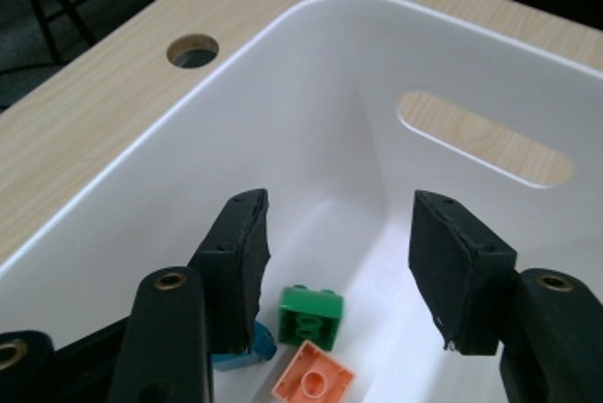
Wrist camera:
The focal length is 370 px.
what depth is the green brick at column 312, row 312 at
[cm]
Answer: 18.6 centimetres
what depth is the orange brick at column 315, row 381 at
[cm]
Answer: 18.9 centimetres
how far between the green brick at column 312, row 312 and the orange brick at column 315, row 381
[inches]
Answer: 1.5 inches
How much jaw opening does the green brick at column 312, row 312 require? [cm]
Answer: 3.2 centimetres
